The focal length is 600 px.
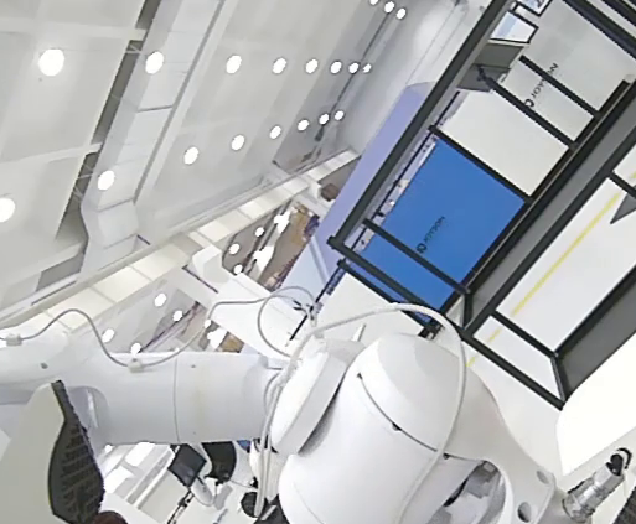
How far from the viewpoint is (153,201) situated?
569.2 cm

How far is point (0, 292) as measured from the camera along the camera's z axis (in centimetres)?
485.4

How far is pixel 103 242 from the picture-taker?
5385 mm

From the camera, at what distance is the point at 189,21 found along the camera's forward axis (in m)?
5.034

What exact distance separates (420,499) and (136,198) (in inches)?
217.96

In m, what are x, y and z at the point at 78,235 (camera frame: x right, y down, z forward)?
(-2.012, -0.172, 5.239)

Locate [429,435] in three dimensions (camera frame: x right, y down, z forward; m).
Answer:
(0.044, 0.076, 0.250)

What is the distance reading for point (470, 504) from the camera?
0.260 meters

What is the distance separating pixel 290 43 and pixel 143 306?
9.204 feet

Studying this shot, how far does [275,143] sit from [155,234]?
1.502m

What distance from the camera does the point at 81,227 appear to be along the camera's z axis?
5233mm

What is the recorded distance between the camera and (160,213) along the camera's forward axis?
5779 millimetres

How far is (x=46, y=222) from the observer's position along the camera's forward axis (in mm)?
4926

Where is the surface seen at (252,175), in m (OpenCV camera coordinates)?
(-0.724, -0.820, 6.328)

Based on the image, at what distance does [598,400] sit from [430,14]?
596.3 centimetres

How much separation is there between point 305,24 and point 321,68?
16.95 inches

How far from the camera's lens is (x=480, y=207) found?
2.605 m
